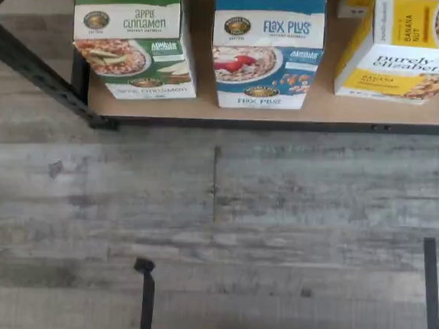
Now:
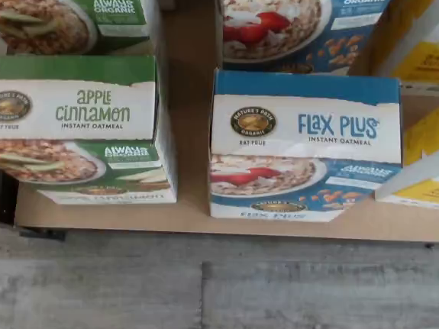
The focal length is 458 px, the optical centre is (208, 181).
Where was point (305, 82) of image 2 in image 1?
[268, 2]
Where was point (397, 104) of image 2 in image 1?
[323, 14]
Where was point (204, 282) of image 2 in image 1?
[216, 159]
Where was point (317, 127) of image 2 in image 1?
[275, 28]
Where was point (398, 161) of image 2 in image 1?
[321, 47]
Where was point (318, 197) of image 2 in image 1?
[284, 81]
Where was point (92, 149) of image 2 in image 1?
[144, 44]
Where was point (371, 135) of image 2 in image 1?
[306, 32]
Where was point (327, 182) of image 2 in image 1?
[286, 67]
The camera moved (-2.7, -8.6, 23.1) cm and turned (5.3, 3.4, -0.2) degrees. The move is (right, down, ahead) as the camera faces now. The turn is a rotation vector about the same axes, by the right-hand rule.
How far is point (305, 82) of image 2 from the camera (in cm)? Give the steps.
Same point in image 1: (268, 2)
Lens distortion: small
Corrected for the turn = (268, 2) rotated by (-5.3, -3.4, 0.2) degrees = (240, 50)
Disparity in x = 240 - 305 = -65 px
Pixels from centre = 240 - 208 = 32 px
Depth = (focal length * move right - pixels from centre * move ahead) / disparity = (458 * (-2.7) - 32 * 23.1) / (-65) = (-1236.6 - 739.2) / (-65) = -1975.8 / (-65) = 30.4 cm
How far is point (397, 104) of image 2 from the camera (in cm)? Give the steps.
Same point in image 1: (323, 14)
Lens distortion: small
Corrected for the turn = (323, 14) rotated by (-5.3, -3.4, 0.2) degrees = (292, 63)
Disparity in x = 292 - 397 = -105 px
Pixels from centre = 292 - 208 = 84 px
Depth = (focal length * move right - pixels from centre * move ahead) / disparity = (458 * (-2.7) - 84 * 23.1) / (-105) = (-1236.6 - 1940.4) / (-105) = -3177 / (-105) = 30.3 cm
